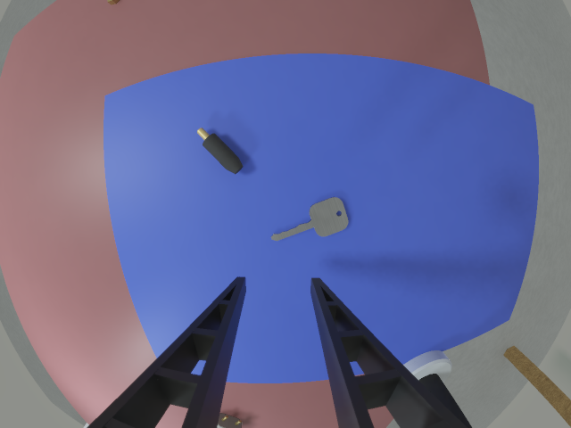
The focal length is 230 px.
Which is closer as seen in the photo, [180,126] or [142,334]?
[180,126]

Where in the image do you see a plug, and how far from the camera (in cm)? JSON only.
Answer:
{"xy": [220, 152], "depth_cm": 14.7}

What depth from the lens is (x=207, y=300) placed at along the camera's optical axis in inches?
7.15

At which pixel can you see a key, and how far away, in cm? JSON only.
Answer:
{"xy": [320, 219], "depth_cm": 16.5}

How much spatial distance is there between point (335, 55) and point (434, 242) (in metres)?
0.179

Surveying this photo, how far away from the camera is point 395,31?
0.454ft

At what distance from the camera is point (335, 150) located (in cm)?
15.9

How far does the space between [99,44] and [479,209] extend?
42.8cm

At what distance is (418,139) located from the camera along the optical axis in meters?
0.157

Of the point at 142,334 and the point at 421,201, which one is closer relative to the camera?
the point at 421,201

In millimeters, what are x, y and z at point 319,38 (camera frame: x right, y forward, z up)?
(27, 142, 139)

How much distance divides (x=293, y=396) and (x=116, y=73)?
0.393m

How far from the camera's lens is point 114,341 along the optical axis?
19.8 centimetres

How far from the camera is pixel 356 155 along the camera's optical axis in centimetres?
16.0

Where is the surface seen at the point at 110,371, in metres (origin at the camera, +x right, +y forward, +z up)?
(-0.266, 0.212, -0.239)

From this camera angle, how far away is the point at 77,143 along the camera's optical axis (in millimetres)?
154

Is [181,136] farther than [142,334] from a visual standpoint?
No

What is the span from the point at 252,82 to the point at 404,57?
0.131m

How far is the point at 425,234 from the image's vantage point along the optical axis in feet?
0.563

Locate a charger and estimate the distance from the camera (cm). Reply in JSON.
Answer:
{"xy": [228, 422], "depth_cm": 20.9}
